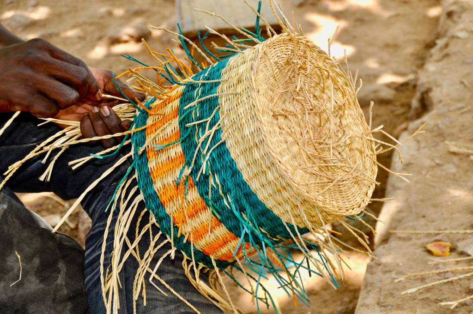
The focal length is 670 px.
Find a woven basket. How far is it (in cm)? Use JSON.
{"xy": [255, 151], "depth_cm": 85.7}
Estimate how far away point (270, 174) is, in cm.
85.3
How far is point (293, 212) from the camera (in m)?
0.884
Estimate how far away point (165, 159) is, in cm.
95.0
